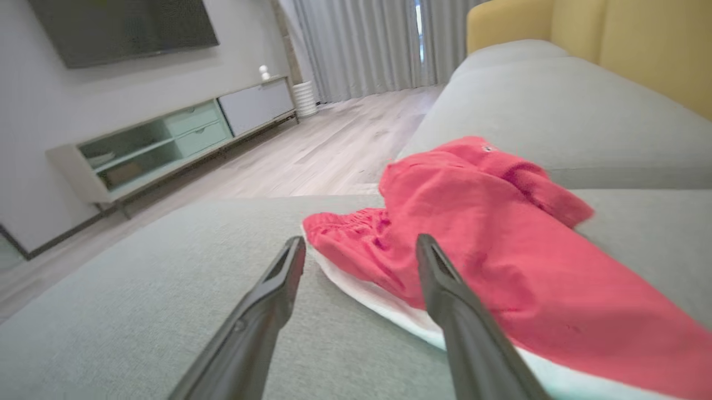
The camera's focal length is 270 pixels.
What depth does the camera see the low TV cabinet near column 167, row 139 at in metres? Digits only. If something is missing from the image, reply null.
1.818

Is the spot at column 219, row 171 in front of the spot at column 412, row 16, as seen from the camera? True or false?
true

Work out how far the spot at column 99, row 318 is from the camera's viewpoint. Use metres. Digits only.
0.279

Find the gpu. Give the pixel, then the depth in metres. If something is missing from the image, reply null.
null

